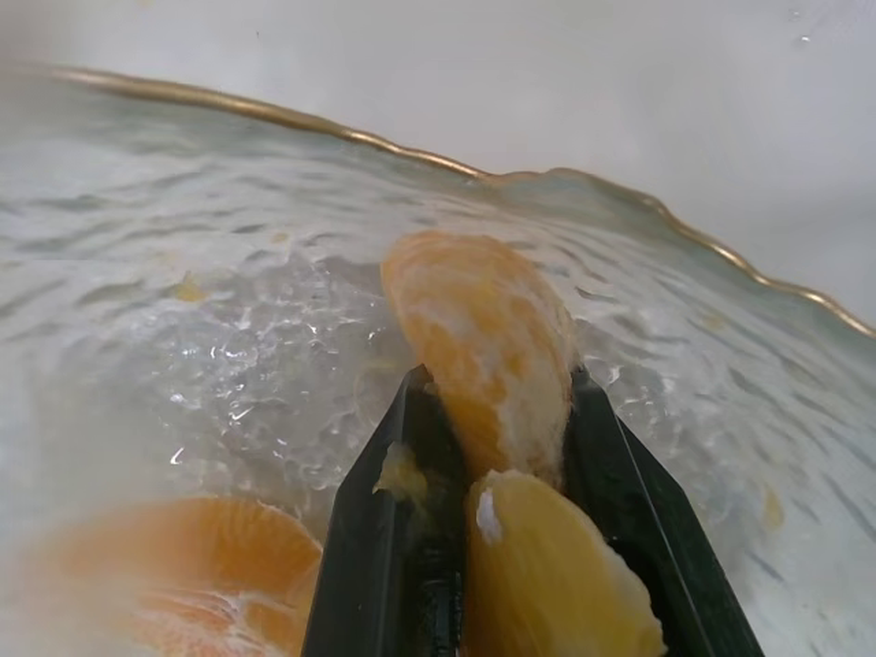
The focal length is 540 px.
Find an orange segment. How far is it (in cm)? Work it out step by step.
Location: (485, 322)
Opposite edges: (442, 233), (559, 472)
Size in pixels = √((559 - 442)² + (472 - 233)²) = 266 px
Real size ≈ 4.0 cm
Distance from the camera = focal length × real size / size in pixels = 540 × 4.0 / 266 = 8.1 cm
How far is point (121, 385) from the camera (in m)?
0.115
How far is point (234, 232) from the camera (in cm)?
10.4
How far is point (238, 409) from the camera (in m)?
0.107
